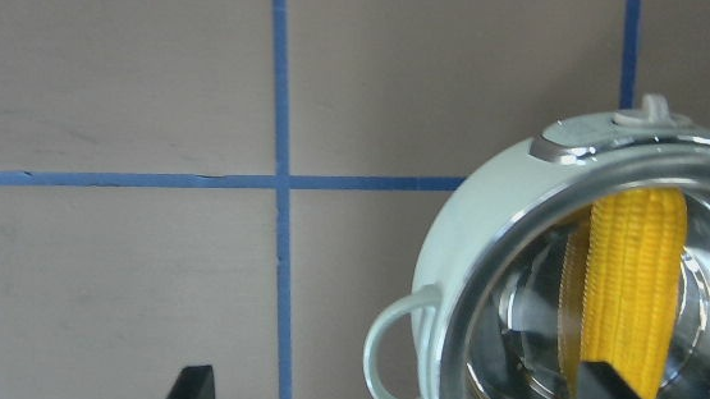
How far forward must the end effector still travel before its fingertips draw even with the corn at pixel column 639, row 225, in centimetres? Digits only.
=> 16.9
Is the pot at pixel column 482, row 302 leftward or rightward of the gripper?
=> right
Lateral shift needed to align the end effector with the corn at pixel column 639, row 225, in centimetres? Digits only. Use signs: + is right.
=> 15.1
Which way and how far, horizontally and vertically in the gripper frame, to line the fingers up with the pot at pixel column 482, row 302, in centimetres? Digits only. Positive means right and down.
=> [5.8, 2.8]
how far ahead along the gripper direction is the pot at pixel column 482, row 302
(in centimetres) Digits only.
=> 14.1
